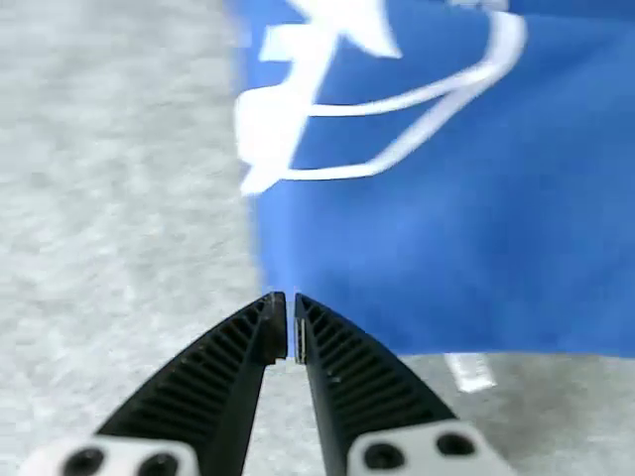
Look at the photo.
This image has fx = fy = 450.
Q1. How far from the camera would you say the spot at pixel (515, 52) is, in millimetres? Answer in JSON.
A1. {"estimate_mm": 156}

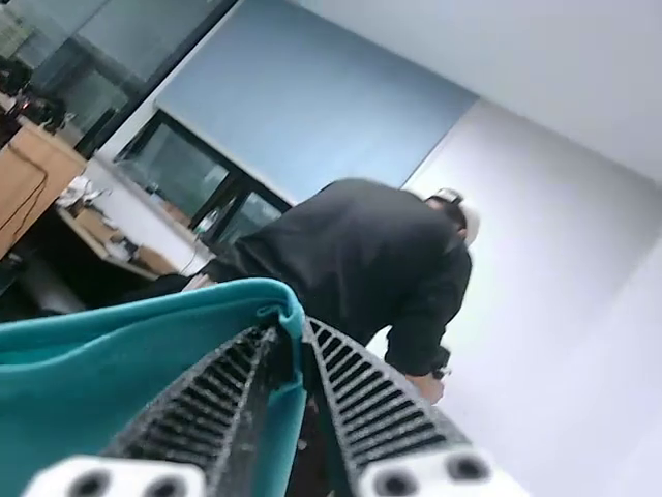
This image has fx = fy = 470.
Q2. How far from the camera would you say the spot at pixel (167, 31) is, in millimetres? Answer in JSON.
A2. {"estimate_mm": 2779}

